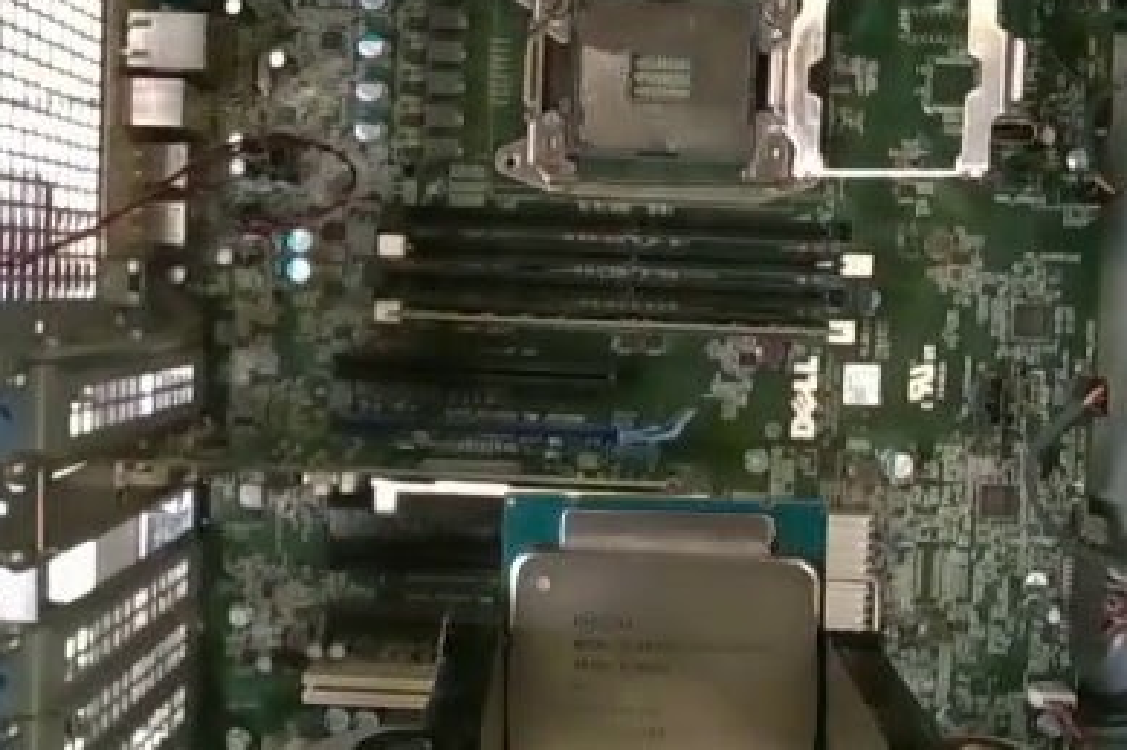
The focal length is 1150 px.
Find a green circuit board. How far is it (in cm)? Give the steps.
Pixel: (859, 340)
Endpoints: (208, 260), (1097, 263)
Size in the image = √((1097 - 208)² + (263 - 260)²) = 889 px
Physical size ≈ 28.4 cm
Distance = focal length · physical size / size in the image = 1150 · 28.4 / 889 = 36.7 cm
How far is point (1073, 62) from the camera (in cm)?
36.6
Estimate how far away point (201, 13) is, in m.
0.361
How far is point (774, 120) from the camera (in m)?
0.362
